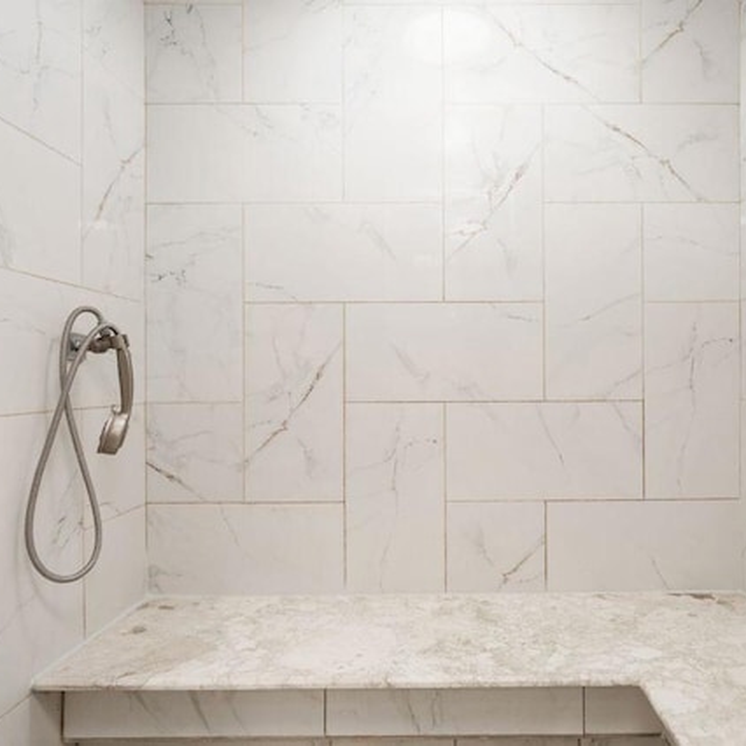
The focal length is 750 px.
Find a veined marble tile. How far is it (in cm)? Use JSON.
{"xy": [9, 571], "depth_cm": 164.3}
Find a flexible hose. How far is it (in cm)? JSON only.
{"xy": [74, 440], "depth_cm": 175.5}
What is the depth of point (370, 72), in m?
2.280
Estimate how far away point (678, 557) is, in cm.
230.1
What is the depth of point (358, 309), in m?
2.277
